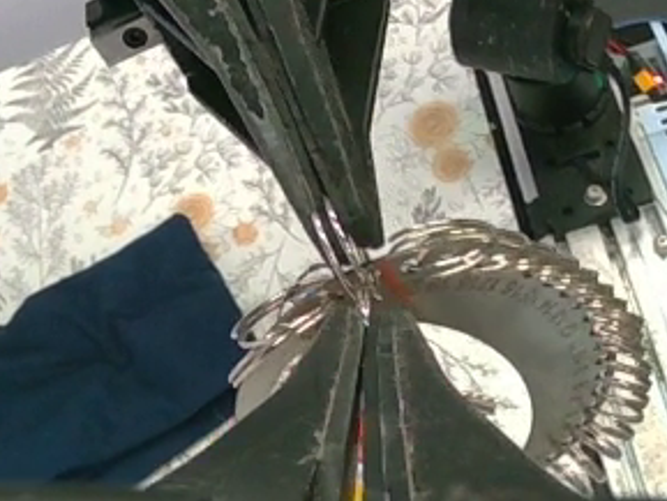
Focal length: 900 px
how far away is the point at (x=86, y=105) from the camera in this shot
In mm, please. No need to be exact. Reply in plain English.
The point at (x=86, y=105) has a depth from the camera of 821mm.
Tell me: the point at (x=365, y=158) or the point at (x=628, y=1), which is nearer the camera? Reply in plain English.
For the point at (x=365, y=158) versus the point at (x=628, y=1), closer to the camera is the point at (x=365, y=158).
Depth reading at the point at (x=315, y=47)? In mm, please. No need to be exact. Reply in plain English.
Measured from the camera, the point at (x=315, y=47) is 158mm away.
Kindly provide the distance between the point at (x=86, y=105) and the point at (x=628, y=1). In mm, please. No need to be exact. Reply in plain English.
The point at (x=86, y=105) and the point at (x=628, y=1) are 478mm apart.
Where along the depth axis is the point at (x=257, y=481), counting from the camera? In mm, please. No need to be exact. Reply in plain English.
By my estimate, the point at (x=257, y=481) is 79mm from the camera.
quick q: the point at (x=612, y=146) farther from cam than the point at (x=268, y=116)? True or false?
true
